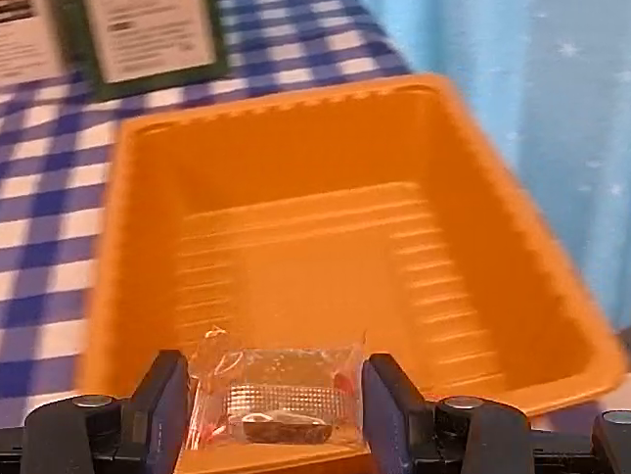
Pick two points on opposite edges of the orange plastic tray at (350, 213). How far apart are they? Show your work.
Physical span: about 22.7 cm
Edge pixels: (103, 226), (562, 249)
Span in the image = sqrt((562 - 103)^2 + (249 - 226)^2) = 460 px
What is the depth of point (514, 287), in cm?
33.4
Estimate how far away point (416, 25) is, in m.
0.944
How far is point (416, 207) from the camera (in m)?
0.458
